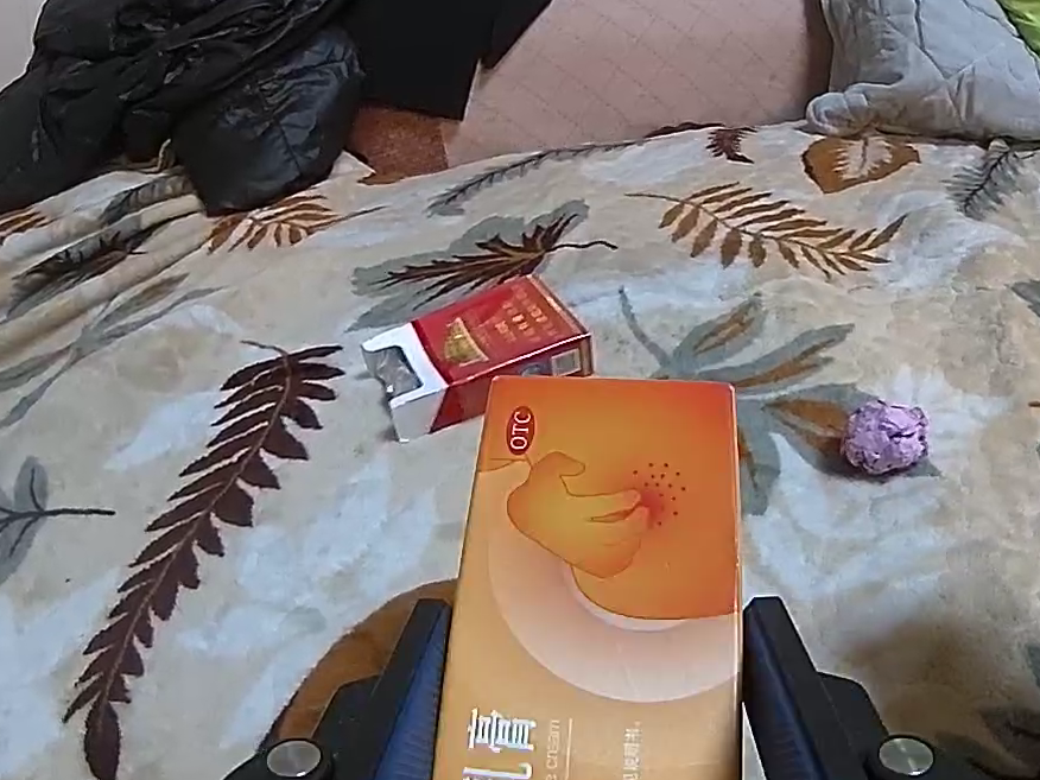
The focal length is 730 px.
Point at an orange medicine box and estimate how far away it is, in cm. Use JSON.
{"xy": [588, 759], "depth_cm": 9.7}
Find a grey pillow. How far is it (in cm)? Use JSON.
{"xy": [931, 57], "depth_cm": 53.8}
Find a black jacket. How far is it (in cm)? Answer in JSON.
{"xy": [198, 40], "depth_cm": 48.8}
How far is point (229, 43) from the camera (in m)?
0.490
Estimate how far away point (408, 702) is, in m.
0.093
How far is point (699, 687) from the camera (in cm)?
10.4
